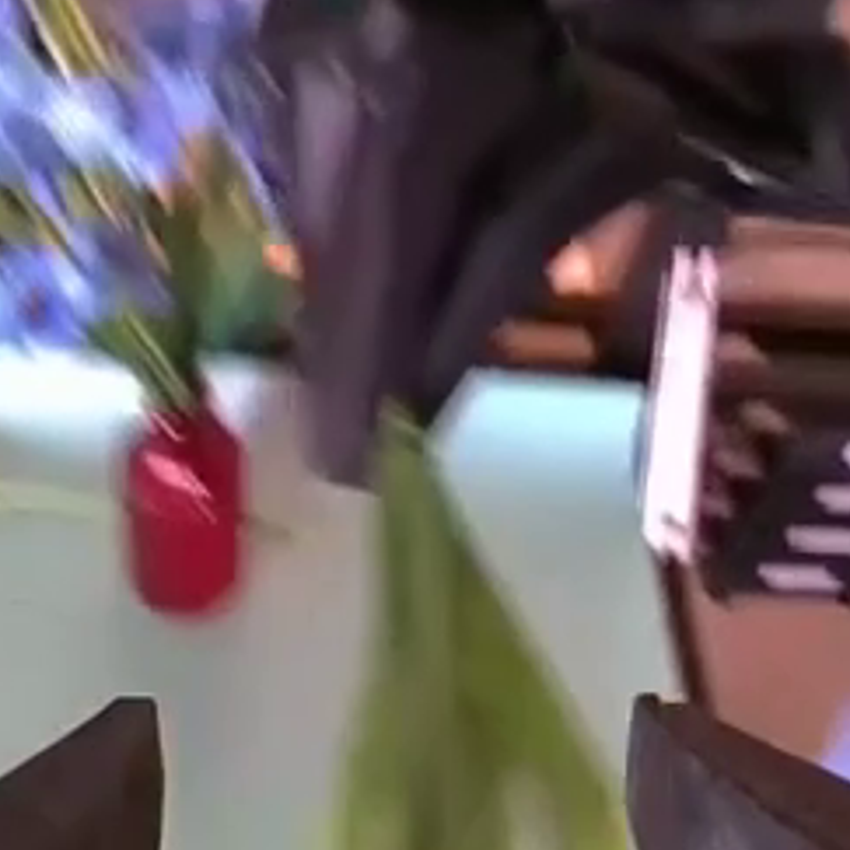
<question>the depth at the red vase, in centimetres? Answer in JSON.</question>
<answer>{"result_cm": 48.0}</answer>
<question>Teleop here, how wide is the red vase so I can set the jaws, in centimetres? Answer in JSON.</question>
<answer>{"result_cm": 5.1}</answer>
